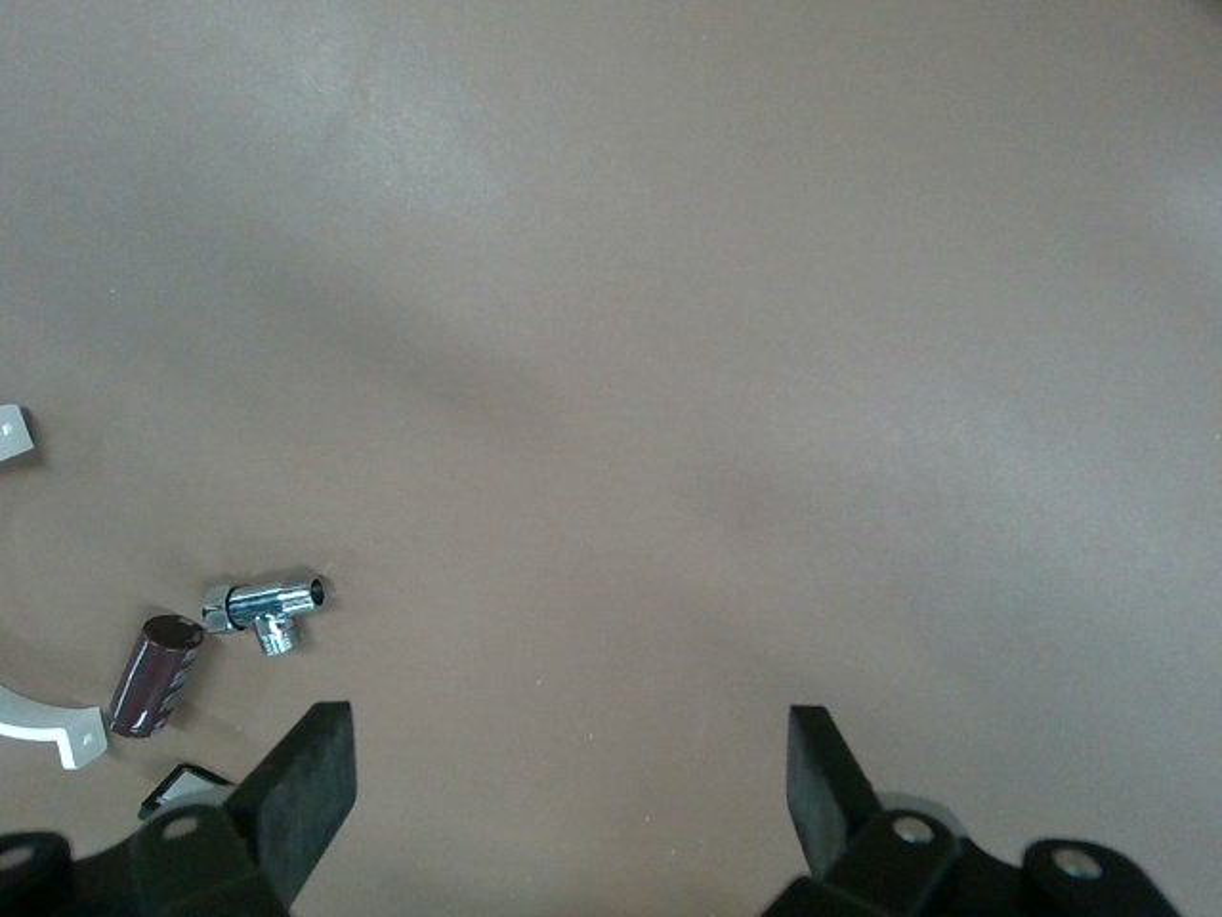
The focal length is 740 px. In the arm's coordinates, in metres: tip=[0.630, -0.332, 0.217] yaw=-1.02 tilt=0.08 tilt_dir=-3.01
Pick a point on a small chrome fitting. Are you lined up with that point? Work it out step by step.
Small chrome fitting: at (270, 606)
Spot straight below the gripper: (611, 517)
Offset right in the picture: about -0.177 m
Offset up in the picture: about -0.042 m
Picture right, in the arm's axes = (cos(yaw), sin(yaw)) = (cos(-1.02), sin(-1.02)) = (0.523, -0.852)
Picture up, in the arm's axes = (-sin(yaw), cos(yaw)) = (0.852, 0.523)
Move = offset right * picture right + offset up * picture up = -0.177 * (0.523, -0.852) + (-0.042) * (0.852, 0.523) = (-0.128, 0.129) m
New position = tip + move = (0.630, -0.332) + (-0.128, 0.129) = (0.502, -0.203) m
Length of the move = sqrt((-0.128)^2 + 0.129^2) = 0.182 m
Lined up (within 0.02 m)? 0.182 >= 0.02, so no
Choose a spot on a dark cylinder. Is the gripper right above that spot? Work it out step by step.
Dark cylinder: at (167, 644)
Spot straight below the gripper: (611, 517)
Offset right in the picture: about -0.234 m
Offset up in the picture: about -0.063 m
Picture right, in the arm's axes = (cos(yaw), sin(yaw)) = (cos(-1.02), sin(-1.02)) = (0.523, -0.852)
Picture up, in the arm's axes = (-sin(yaw), cos(yaw)) = (0.852, 0.523)
Move = offset right * picture right + offset up * picture up = -0.234 * (0.523, -0.852) + (-0.063) * (0.852, 0.523) = (-0.176, 0.166) m
New position = tip + move = (0.630, -0.332) + (-0.176, 0.166) = (0.454, -0.166) m
Length of the move = sqrt((-0.176)^2 + 0.166^2) = 0.242 m
Lined up (within 0.02 m)? 0.242 >= 0.02, so no
